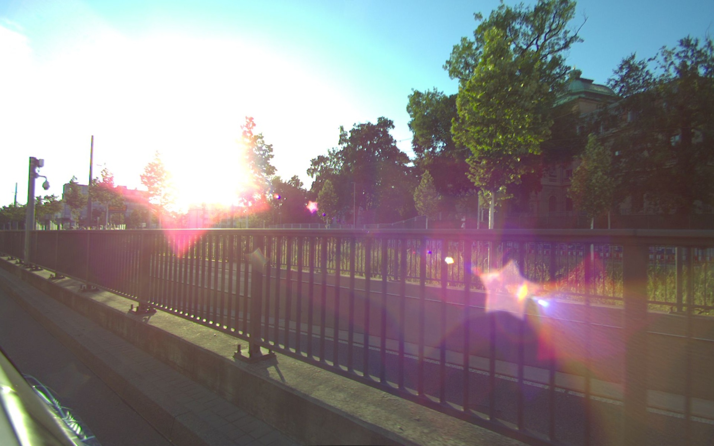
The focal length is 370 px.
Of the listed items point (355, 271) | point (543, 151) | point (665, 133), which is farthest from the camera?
point (665, 133)

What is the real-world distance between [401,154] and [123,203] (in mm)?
50579

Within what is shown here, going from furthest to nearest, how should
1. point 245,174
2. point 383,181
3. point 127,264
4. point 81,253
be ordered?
point 383,181 > point 245,174 > point 81,253 > point 127,264

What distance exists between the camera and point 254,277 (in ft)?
38.8

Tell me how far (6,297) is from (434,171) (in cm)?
3459

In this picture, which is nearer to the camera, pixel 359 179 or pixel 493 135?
pixel 493 135

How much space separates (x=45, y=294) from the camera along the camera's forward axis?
748 cm

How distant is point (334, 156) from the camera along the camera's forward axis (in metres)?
74.4

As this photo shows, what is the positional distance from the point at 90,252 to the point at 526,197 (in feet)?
170

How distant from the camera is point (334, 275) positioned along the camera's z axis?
968 centimetres

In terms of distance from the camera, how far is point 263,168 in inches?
609

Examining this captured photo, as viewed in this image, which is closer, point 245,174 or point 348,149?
point 245,174

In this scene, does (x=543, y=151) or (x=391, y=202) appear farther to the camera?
(x=391, y=202)

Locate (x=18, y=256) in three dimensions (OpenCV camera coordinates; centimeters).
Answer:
(-1044, 107, 1162)

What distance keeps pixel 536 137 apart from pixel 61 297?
10077 millimetres

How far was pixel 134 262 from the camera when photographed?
476 cm

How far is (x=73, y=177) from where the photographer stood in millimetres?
35558

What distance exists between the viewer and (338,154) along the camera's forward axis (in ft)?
234

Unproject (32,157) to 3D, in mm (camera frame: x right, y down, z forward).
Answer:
(-9048, -1775, 10521)

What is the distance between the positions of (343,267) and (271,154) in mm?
7018

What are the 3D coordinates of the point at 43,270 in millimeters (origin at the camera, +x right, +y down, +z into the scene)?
(-7735, 1182, 9314)

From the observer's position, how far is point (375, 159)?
59.7m

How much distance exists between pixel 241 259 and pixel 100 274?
22.7 feet
